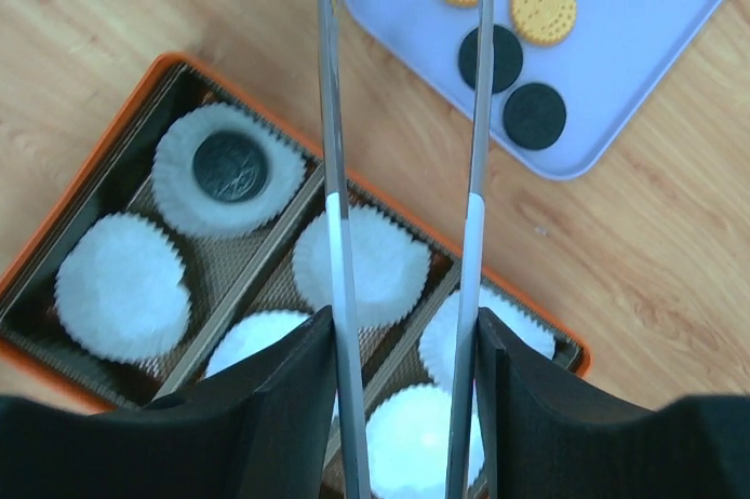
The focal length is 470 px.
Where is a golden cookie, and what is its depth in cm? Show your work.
Location: (545, 26)
Edge pixels: (513, 23), (574, 23)
Size in the image = 574 - 513 = 61 px
True size ≈ 4.4 cm
Depth = focal length * true size / size in the image = 470 * 4.4 / 61 = 33.9 cm
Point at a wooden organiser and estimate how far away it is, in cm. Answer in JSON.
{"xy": [16, 323], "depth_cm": 27.2}
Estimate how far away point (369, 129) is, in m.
0.33
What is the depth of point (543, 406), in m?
0.07
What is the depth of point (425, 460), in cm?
34.4
